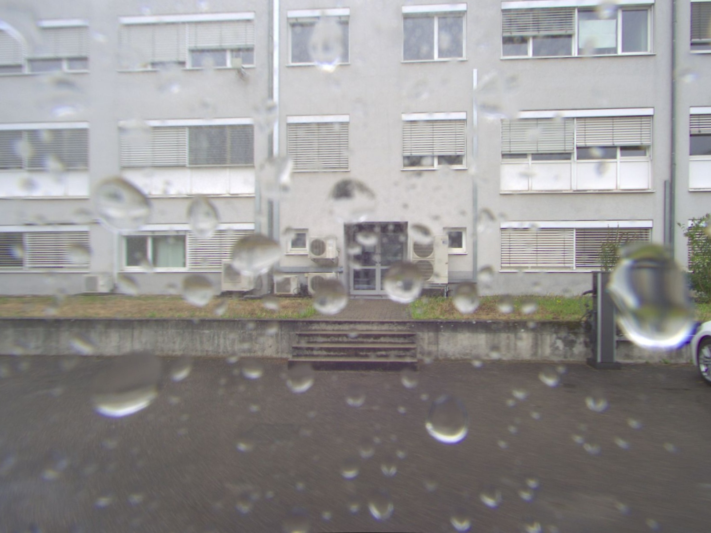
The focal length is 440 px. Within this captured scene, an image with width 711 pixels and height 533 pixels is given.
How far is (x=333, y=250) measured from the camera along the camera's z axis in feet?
41.2

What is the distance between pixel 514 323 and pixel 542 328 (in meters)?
0.46

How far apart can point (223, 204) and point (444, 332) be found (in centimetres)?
867

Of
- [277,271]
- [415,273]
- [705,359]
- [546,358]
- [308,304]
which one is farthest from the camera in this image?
[277,271]

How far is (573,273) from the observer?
486 inches

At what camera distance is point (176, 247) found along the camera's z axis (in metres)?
14.0

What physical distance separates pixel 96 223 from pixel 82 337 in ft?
23.3

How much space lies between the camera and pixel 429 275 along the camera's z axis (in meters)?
12.2

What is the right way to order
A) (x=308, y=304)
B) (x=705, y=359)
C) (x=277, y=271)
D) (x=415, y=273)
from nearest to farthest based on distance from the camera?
(x=705, y=359) → (x=308, y=304) → (x=415, y=273) → (x=277, y=271)

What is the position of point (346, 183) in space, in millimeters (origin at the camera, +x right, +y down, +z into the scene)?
(-245, -2370, 13014)

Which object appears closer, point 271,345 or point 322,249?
point 271,345

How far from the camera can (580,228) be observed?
12468mm

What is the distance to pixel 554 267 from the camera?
12535 mm

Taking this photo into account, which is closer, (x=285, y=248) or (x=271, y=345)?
(x=271, y=345)

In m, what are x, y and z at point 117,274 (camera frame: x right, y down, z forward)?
(-7.31, 0.23, 13.62)

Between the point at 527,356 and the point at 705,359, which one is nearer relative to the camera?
the point at 705,359

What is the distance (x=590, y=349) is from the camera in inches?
278

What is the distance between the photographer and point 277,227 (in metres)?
13.2

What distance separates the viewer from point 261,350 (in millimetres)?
7596

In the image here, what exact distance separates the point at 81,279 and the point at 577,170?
50.2 ft

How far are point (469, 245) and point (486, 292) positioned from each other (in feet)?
4.52

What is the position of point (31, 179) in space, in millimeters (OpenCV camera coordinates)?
(-10274, -2652, 14199)

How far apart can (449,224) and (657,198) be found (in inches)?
230
